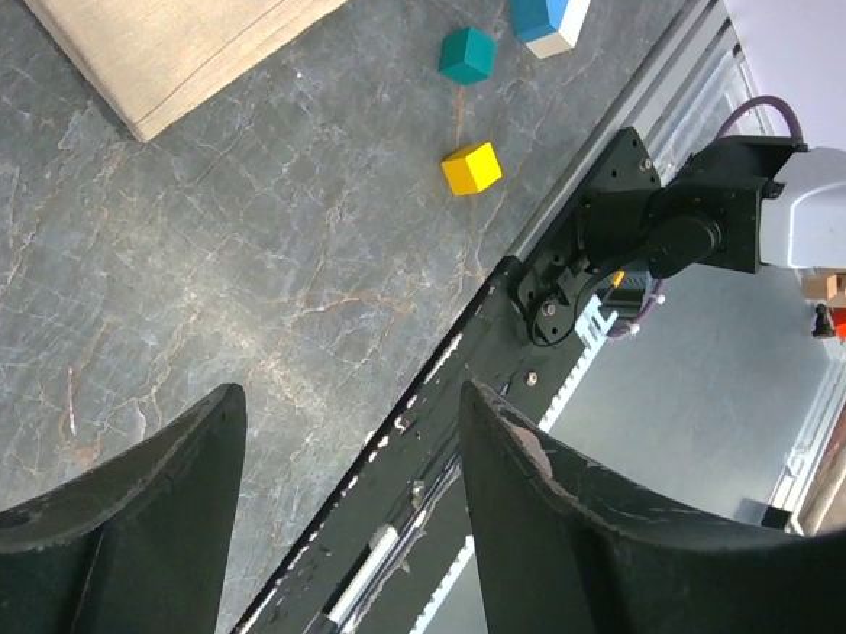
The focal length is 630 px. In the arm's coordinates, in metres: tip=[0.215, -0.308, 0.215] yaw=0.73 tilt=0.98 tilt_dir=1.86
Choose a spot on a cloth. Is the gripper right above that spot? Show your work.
Cloth: at (161, 29)
Where the gripper would land: (138, 341)
Error right in the image ≈ 0.010 m
Error up in the image ≈ 0.159 m
Image right, in the arm's axes = (cos(yaw), sin(yaw)) = (cos(0.73), sin(0.73)) = (0.745, 0.667)
Image up, in the arm's axes = (-sin(yaw), cos(yaw)) = (-0.667, 0.745)
Move = error right × image right + error up × image up = 0.010 × (0.745, 0.667) + 0.159 × (-0.667, 0.745) = (-0.099, 0.125) m
Goal = tip + move = (0.215, -0.308) + (-0.099, 0.125) = (0.116, -0.183) m
Length of the move = √((-0.099)² + 0.125²) = 0.159 m
Lined up (within 0.02 m)? 0.159 ≥ 0.02, so no
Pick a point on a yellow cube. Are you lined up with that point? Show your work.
Yellow cube: at (468, 167)
Where the gripper would land: (138, 341)
Error right in the image ≈ 0.206 m
Error up in the image ≈ 0.107 m
Image right, in the arm's axes = (cos(yaw), sin(yaw)) = (cos(0.73), sin(0.73)) = (0.745, 0.667)
Image up, in the arm's axes = (-sin(yaw), cos(yaw)) = (-0.667, 0.745)
Move = error right × image right + error up × image up = 0.206 × (0.745, 0.667) + 0.107 × (-0.667, 0.745) = (0.082, 0.217) m
Goal = tip + move = (0.215, -0.308) + (0.082, 0.217) = (0.297, -0.091) m
Length of the move = √(0.082² + 0.217²) = 0.232 m
Lined up (within 0.02 m)? 0.232 ≥ 0.02, so no
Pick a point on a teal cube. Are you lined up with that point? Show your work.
Teal cube: at (468, 48)
Where the gripper would land: (138, 341)
Error right in the image ≈ 0.202 m
Error up in the image ≈ 0.183 m
Image right, in the arm's axes = (cos(yaw), sin(yaw)) = (cos(0.73), sin(0.73)) = (0.745, 0.667)
Image up, in the arm's axes = (-sin(yaw), cos(yaw)) = (-0.667, 0.745)
Move = error right × image right + error up × image up = 0.202 × (0.745, 0.667) + 0.183 × (-0.667, 0.745) = (0.028, 0.271) m
Goal = tip + move = (0.215, -0.308) + (0.028, 0.271) = (0.243, -0.037) m
Length of the move = √(0.028² + 0.271²) = 0.272 m
Lined up (within 0.02 m)? 0.272 ≥ 0.02, so no
